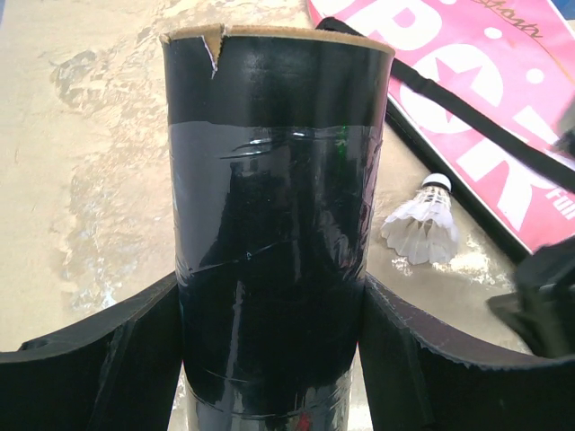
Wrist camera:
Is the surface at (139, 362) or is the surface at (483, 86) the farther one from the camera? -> The surface at (483, 86)
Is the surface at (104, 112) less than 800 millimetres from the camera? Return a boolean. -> True
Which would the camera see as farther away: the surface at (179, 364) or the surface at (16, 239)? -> The surface at (16, 239)
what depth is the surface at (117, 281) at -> 328 millimetres
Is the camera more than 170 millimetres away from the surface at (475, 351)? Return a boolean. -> False
